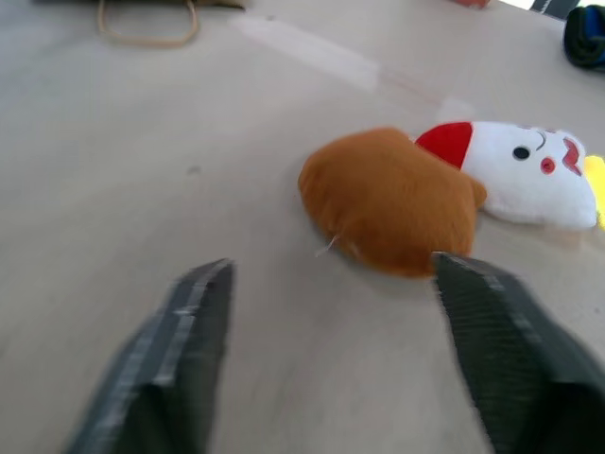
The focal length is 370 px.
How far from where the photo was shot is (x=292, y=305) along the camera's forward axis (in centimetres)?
17.5

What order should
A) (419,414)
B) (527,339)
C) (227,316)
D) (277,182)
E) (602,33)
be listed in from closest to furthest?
1. (527,339)
2. (227,316)
3. (419,414)
4. (277,182)
5. (602,33)

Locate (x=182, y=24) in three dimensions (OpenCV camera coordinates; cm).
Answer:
(-11.2, -20.2, 36.6)

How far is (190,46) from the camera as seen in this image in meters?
0.34

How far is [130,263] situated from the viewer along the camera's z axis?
0.18 metres

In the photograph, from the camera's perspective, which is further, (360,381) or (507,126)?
(507,126)

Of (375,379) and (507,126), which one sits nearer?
(375,379)

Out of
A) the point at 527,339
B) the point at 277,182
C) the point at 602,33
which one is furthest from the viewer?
the point at 602,33

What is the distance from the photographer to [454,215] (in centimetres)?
17.3

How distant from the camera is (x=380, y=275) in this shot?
0.19m

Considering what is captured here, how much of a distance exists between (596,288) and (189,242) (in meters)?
0.23

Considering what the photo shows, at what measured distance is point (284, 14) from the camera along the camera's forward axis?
0.42 metres

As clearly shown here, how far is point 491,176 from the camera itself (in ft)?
0.72

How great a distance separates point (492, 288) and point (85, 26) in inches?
16.02

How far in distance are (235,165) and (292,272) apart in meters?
0.09

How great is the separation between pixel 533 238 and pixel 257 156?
0.18 metres

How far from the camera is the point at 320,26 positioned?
1.346 ft

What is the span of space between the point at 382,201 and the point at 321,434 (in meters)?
0.10

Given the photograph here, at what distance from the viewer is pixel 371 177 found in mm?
178

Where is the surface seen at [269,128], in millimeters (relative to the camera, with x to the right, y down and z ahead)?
(-19, -71, 267)

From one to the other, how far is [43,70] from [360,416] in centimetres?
32.4

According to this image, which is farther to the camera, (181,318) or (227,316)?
(227,316)

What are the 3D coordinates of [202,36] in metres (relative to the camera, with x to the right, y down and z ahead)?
(-0.090, -0.183, 0.355)
